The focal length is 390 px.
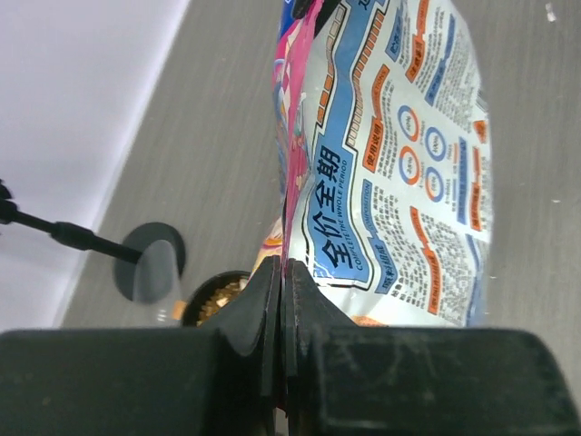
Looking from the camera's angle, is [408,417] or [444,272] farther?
[444,272]

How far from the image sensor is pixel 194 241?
0.517 metres

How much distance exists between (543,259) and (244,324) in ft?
1.224

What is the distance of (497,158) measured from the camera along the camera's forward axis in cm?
40.8

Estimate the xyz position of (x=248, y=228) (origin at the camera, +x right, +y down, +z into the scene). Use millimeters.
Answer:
(-53, 13, 493)

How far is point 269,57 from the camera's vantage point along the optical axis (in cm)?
58.0

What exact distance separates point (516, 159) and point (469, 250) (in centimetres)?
17.7

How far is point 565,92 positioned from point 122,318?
58.6 cm

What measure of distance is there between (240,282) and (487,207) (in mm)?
253

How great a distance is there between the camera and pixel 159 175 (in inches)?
22.88

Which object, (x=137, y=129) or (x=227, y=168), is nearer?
(x=227, y=168)

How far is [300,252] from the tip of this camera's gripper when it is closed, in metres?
0.021

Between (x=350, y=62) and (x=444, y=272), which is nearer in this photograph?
(x=350, y=62)

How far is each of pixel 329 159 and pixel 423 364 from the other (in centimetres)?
17.4

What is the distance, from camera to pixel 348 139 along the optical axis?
211mm

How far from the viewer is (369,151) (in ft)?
0.732

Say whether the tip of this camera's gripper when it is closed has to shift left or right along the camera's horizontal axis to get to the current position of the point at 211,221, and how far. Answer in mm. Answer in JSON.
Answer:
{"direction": "left", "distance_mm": 100}

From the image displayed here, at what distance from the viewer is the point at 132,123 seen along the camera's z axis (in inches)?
25.20

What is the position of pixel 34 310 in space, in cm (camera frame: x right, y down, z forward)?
(-36.2, 13.1, 54.8)

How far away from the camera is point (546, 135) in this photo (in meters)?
0.399

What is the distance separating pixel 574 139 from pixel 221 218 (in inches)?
15.75

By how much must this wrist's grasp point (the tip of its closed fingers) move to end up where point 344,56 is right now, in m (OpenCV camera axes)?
(0.033, -0.107, 0.065)

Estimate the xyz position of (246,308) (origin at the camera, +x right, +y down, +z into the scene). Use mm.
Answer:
(-11, 21, 93)

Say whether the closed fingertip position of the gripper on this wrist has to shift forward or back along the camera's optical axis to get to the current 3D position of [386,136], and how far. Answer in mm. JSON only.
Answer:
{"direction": "forward", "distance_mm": 85}

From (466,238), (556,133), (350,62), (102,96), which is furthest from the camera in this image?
(102,96)

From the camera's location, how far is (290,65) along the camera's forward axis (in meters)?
0.174

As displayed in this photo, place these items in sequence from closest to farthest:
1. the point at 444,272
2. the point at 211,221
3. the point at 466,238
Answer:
the point at 444,272, the point at 466,238, the point at 211,221
